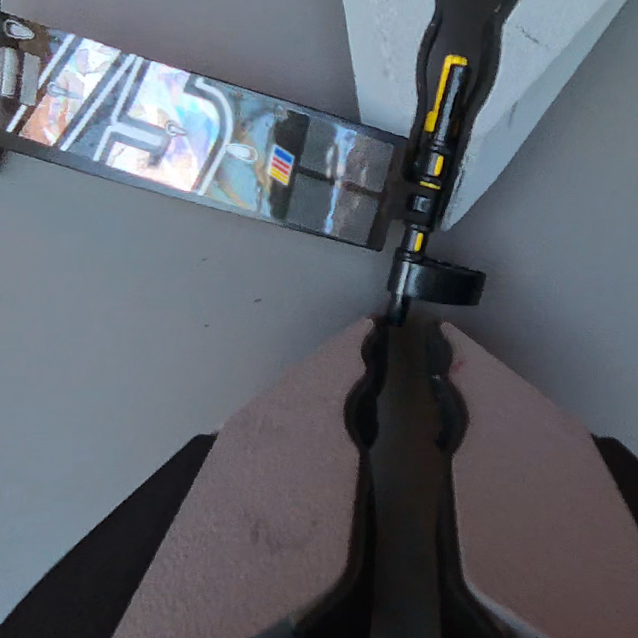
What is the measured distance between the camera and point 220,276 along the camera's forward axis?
0.15 m

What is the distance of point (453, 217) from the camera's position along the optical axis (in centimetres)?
14.4

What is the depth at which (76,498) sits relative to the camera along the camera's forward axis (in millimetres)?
130

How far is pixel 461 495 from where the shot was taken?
0.265 ft

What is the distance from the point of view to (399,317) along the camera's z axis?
0.14 m

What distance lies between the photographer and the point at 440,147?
135mm

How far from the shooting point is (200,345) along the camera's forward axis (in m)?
0.15

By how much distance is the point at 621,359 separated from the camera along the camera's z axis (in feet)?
0.54
